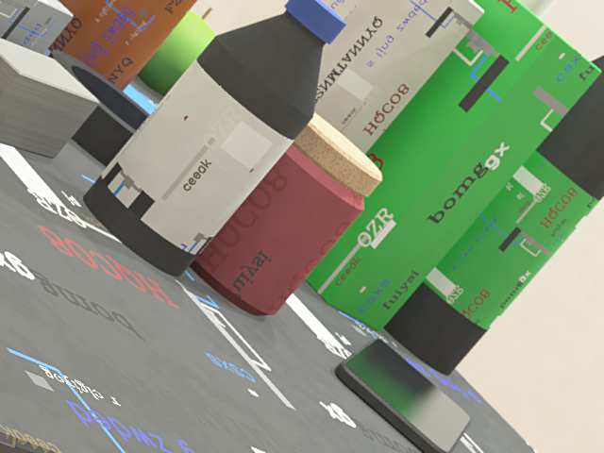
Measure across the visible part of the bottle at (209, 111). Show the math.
Real size ≈ 6.3 cm
Edges: (175, 83), (273, 165)
Size in the image = √((273 − 175)² + (165 − 83)²) = 128 px
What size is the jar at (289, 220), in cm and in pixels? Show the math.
Real size ≈ 10.7 cm
Edges: (226, 298), (353, 144)
Size in the image = √((353 − 226)² + (298 − 144)²) = 200 px
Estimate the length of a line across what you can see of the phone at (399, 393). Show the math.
Real size ≈ 7.6 cm
Edges: (353, 353), (457, 444)
Size in the image = √((457 − 353)² + (444 − 353)²) = 138 px
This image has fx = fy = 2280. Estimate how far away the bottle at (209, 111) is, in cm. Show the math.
Distance from the camera = focal length × real size / size in the image = 2280 × 6.3 / 128 = 112.2 cm
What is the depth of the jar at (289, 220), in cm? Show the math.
Distance from the camera = focal length × real size / size in the image = 2280 × 10.7 / 200 = 122.0 cm
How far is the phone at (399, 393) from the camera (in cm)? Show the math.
Distance from the camera = focal length × real size / size in the image = 2280 × 7.6 / 138 = 125.6 cm
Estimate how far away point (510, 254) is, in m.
1.447
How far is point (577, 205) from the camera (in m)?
1.448
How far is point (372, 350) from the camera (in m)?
1.312
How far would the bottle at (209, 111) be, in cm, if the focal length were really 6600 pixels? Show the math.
Distance from the camera = focal length × real size / size in the image = 6600 × 6.3 / 128 = 324.8 cm
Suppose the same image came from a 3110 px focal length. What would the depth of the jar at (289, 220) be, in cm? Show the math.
Distance from the camera = focal length × real size / size in the image = 3110 × 10.7 / 200 = 166.4 cm
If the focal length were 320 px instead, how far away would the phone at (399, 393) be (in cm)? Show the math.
Distance from the camera = focal length × real size / size in the image = 320 × 7.6 / 138 = 17.6 cm
